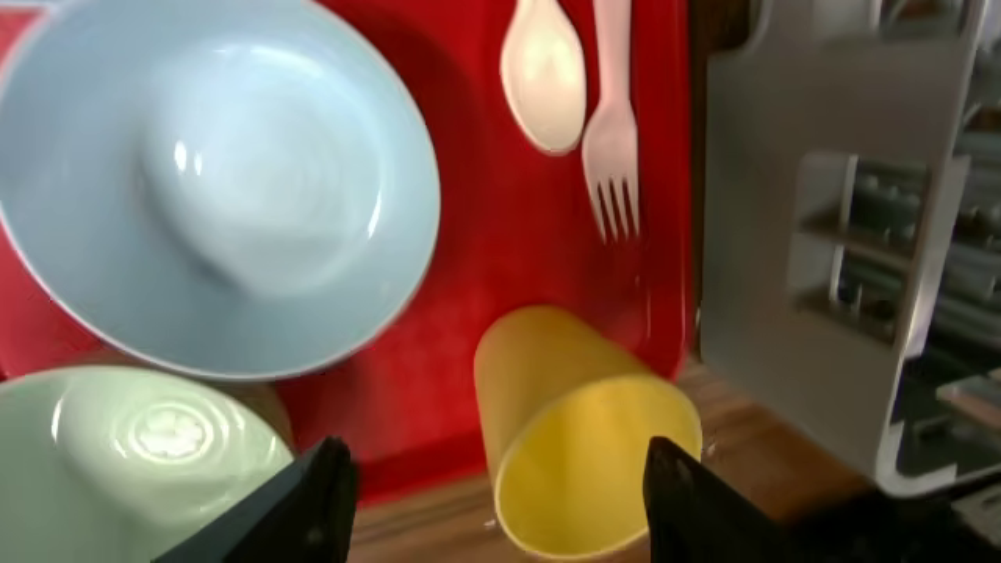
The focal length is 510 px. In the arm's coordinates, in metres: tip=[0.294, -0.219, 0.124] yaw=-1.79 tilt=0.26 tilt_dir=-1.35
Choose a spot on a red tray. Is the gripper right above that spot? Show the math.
Red tray: at (487, 235)
Spot straight below the gripper: (428, 259)
Offset right in the image: about 0.026 m
Offset up in the image: about 0.009 m
Image right, in the arm's axes = (cos(yaw), sin(yaw)) = (cos(-1.79), sin(-1.79)) = (-0.217, -0.976)
Image up, in the arm's axes = (-sin(yaw), cos(yaw)) = (0.976, -0.217)
Move = offset right * image right + offset up * image up = 0.026 * (-0.217, -0.976) + 0.009 * (0.976, -0.217) = (0.003, -0.027) m
New position = tip + move = (0.294, -0.219) + (0.003, -0.027) = (0.297, -0.246) m
Length of the move = sqrt(0.003^2 + (-0.027)^2) = 0.027 m
Lined up (within 0.02 m)? 0.027 >= 0.02, so no
